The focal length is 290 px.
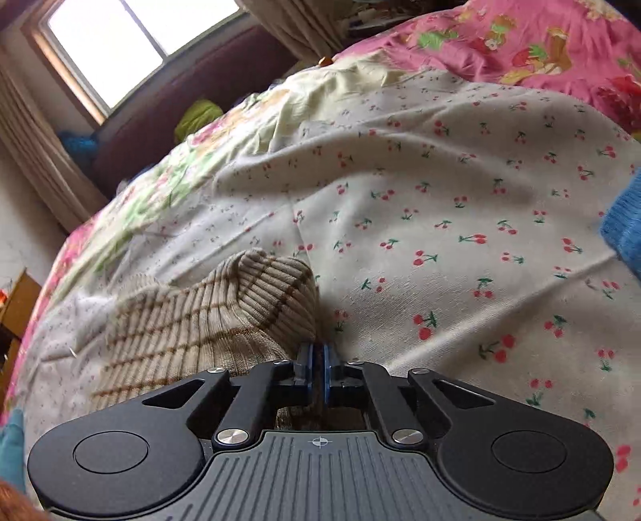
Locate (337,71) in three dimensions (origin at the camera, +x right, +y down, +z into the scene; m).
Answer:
(0.031, -0.384, 0.467)

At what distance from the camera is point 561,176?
0.16 m

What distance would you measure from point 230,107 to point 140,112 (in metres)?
0.66

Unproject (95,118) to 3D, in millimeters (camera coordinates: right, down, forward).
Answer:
(-1689, -1183, 1526)

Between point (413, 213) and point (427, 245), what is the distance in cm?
4.4

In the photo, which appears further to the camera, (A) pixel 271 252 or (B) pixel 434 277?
(A) pixel 271 252

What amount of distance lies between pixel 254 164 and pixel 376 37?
2.502 feet

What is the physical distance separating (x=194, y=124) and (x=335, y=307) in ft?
5.79

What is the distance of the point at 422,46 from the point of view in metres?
0.42

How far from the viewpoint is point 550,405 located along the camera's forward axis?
92 mm

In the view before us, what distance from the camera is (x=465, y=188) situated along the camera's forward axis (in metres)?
0.20

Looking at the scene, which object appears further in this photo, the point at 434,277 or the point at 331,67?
the point at 331,67

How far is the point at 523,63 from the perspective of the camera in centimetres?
24.9

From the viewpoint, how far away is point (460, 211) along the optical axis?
0.628ft

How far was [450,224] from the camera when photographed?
0.600 ft

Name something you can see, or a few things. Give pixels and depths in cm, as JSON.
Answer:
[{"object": "garment", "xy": [240, 305], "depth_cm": 15.5}]

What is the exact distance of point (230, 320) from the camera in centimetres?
14.8

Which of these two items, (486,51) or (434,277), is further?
(486,51)
